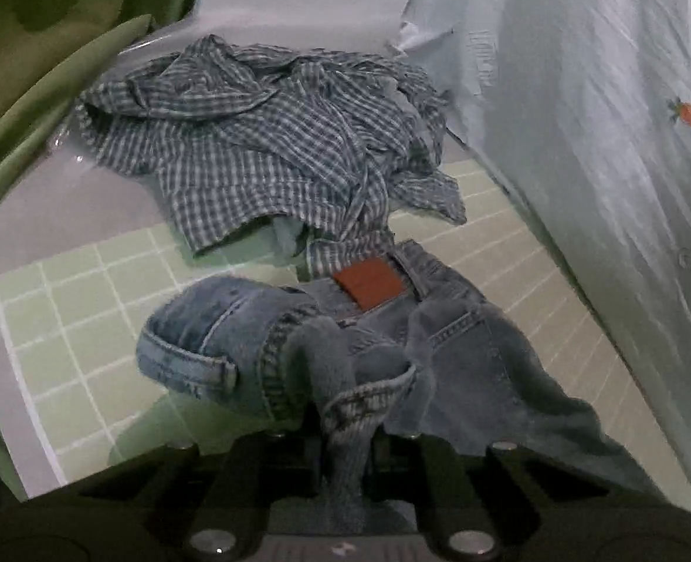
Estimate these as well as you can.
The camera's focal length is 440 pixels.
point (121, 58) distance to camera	14 inches.
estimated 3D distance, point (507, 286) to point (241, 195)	12 inches.
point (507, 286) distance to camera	19 inches.
